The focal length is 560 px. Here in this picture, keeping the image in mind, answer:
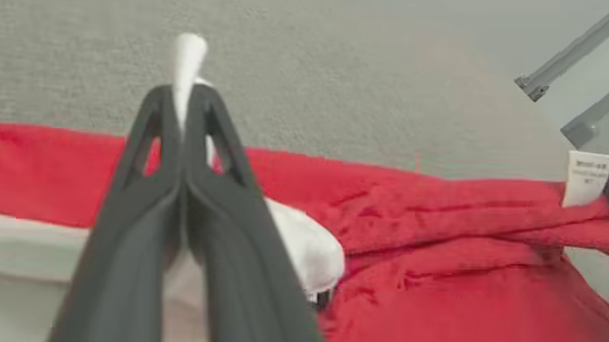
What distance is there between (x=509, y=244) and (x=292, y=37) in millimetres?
183

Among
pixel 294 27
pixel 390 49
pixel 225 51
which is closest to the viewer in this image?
pixel 225 51

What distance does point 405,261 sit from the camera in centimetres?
29.8

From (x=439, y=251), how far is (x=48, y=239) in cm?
21.4

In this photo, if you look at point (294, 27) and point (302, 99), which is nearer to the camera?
point (302, 99)

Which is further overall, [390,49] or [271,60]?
[390,49]

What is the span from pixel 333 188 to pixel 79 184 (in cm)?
13.5

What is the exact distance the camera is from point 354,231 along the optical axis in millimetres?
277

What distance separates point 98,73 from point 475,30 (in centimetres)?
100.6

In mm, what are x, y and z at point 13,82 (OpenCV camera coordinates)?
(-116, -34, 206)

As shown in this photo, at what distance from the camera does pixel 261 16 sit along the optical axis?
379 mm

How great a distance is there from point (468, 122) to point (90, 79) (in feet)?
1.136

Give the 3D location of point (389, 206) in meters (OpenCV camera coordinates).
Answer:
(0.041, 0.017, 0.298)

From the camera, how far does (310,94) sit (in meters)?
0.350

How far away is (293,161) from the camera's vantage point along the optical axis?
0.282 m

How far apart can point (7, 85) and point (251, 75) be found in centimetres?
14.8

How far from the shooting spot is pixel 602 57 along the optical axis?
138.6 cm

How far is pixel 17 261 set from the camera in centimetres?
15.8

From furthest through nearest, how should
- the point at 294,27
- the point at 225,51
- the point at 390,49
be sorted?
1. the point at 390,49
2. the point at 294,27
3. the point at 225,51

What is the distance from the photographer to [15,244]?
0.155 metres

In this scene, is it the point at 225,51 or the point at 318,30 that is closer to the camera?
the point at 225,51

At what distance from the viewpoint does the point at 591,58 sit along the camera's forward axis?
4.601 feet

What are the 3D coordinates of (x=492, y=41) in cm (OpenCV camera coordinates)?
(37.7, -26.4, 118.2)
